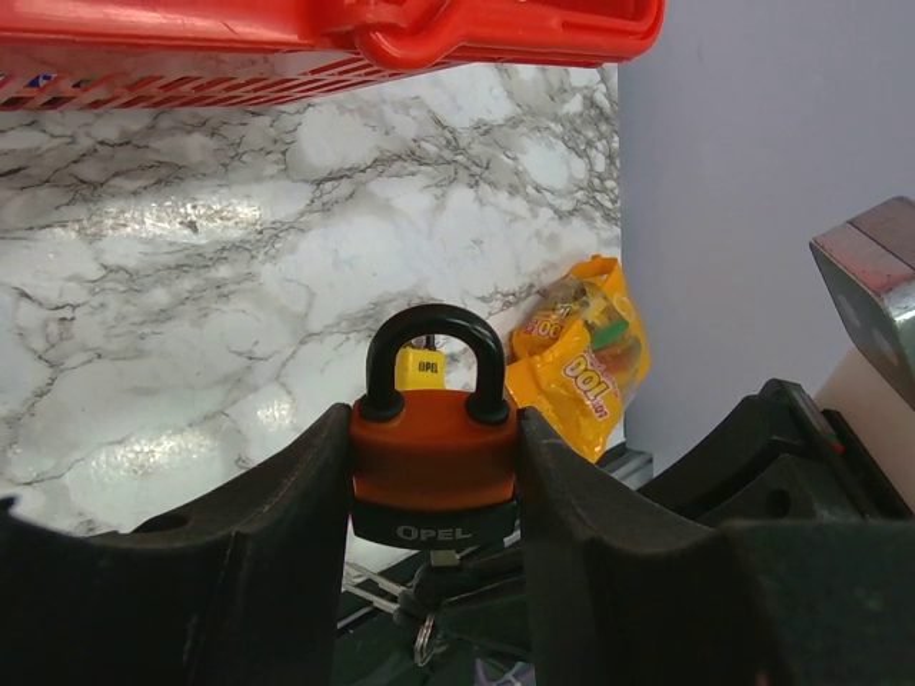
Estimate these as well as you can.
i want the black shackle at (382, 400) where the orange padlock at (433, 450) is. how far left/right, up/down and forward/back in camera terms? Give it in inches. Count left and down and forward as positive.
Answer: [-0.5, +0.4, -0.2]
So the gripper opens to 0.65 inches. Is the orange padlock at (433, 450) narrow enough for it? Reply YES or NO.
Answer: NO.
